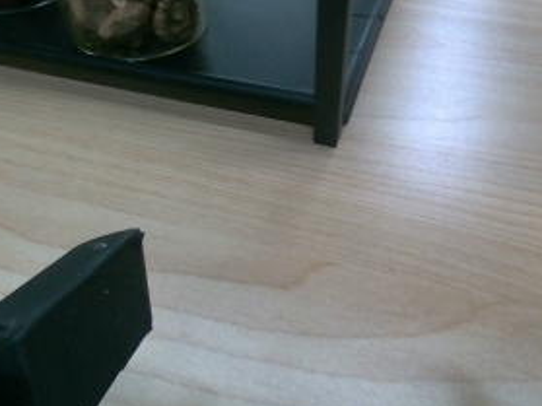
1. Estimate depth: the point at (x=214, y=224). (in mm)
Looks like 149 millimetres.
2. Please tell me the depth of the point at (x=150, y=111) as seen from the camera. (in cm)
19.3 centimetres.
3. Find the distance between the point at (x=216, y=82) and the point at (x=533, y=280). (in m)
The distance is about 0.141 metres.
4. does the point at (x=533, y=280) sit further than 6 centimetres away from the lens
yes
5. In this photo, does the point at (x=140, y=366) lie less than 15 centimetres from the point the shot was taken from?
yes
